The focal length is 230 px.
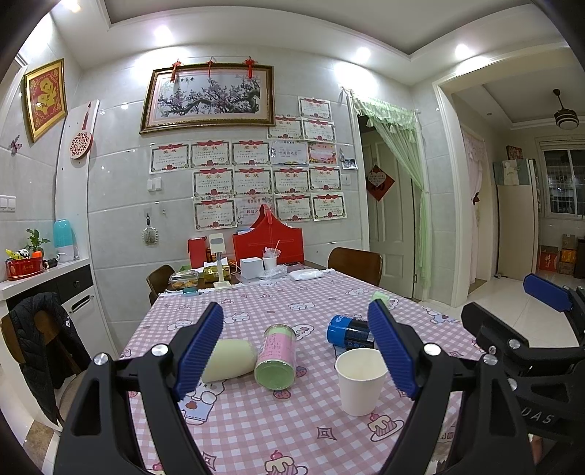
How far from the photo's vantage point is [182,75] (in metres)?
1.19

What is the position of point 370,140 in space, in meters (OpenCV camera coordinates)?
(0.922, -1.263, 2.426)

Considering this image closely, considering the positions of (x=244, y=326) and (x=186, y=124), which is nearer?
(x=244, y=326)

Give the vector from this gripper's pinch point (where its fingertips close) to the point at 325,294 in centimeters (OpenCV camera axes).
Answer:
(11.1, 14.4, 66.2)

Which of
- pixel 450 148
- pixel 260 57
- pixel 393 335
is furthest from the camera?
pixel 450 148

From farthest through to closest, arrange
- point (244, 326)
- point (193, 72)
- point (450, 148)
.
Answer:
point (450, 148)
point (193, 72)
point (244, 326)

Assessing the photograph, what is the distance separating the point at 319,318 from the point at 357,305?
0.467ft

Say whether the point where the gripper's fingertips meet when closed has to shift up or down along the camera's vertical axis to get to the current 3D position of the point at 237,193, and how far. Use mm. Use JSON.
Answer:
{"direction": "up", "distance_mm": 377}

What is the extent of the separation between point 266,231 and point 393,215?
1.71 meters

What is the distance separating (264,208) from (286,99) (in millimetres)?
924

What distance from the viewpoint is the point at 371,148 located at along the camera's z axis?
7.985 ft

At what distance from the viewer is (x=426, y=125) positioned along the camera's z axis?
1927mm

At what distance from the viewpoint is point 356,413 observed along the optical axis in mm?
245

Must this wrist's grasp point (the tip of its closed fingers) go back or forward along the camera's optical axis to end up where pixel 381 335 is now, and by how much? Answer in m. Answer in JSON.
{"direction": "back", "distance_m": 0.034}

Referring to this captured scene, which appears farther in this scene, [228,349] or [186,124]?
[186,124]

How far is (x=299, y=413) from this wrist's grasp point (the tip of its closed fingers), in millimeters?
257

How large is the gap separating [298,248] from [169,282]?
0.78 meters

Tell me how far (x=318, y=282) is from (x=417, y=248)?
1.82m

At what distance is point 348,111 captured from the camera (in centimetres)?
169.6

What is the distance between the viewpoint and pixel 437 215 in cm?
204.4

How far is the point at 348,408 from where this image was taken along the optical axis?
249 millimetres

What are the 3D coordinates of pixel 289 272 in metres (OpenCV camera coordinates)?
(-0.023, 0.146, 1.155)

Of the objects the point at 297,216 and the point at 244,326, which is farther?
the point at 297,216

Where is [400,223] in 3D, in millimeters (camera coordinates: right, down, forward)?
(1201, -238, 2356)

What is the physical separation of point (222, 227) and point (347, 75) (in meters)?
1.81

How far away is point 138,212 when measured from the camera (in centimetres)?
122.0

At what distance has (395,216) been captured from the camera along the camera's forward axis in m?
2.38
